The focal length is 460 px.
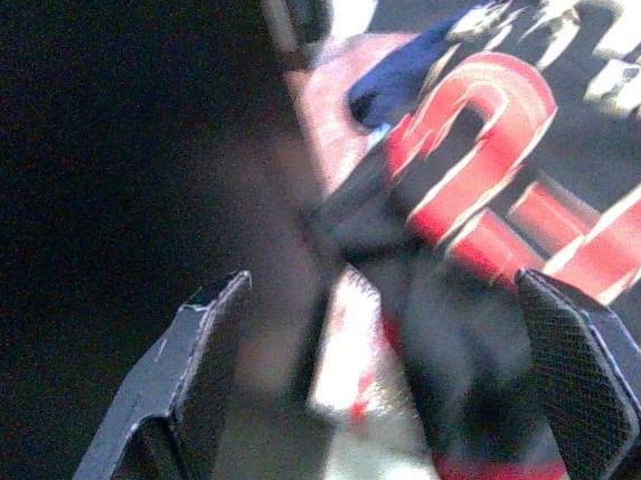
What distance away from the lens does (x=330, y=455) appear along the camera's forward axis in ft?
2.291

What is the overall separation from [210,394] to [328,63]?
0.957 m

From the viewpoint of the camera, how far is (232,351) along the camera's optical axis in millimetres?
100

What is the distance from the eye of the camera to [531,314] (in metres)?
0.106

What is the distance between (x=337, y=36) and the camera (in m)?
0.981

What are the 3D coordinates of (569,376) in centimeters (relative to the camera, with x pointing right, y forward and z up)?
(4.8, 8.8, -2.6)

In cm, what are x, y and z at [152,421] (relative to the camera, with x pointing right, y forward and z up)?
(-2.5, 6.9, -2.7)

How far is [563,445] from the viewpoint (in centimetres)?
9.1

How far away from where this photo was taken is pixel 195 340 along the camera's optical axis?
82 mm

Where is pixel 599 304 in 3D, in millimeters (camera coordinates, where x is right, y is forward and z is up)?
(55, 91, -13)

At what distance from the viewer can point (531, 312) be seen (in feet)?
0.348

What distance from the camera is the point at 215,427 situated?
0.088m

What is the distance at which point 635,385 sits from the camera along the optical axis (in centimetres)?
7.1
